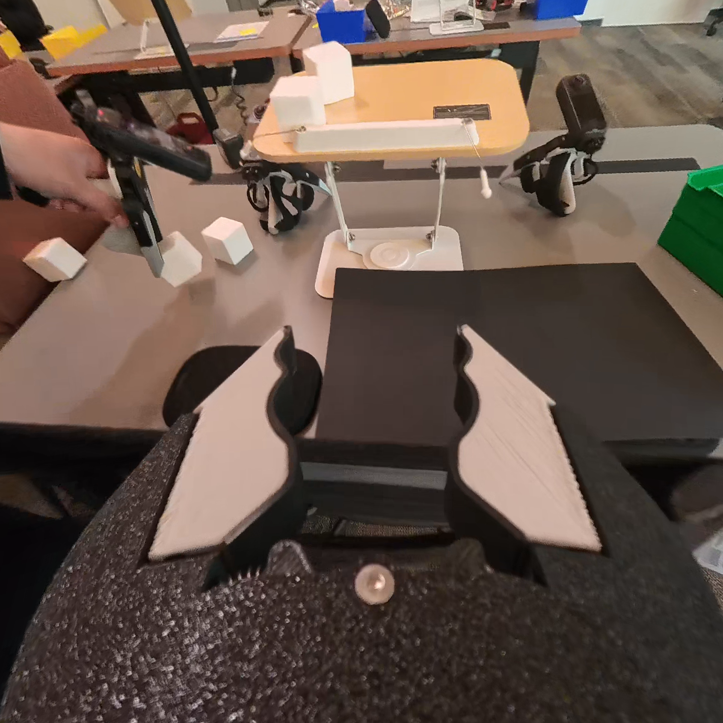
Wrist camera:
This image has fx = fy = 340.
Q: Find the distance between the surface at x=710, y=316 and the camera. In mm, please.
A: Approximately 424 mm.
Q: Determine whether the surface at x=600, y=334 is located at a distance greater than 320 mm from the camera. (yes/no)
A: yes
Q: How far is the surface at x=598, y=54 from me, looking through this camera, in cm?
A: Roughly 302.1 cm from the viewpoint.
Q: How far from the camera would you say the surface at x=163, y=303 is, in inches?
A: About 21.9 in from the camera.
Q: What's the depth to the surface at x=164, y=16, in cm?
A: Close to 131.4 cm.
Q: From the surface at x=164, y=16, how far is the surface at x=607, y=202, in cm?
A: Approximately 168.8 cm.
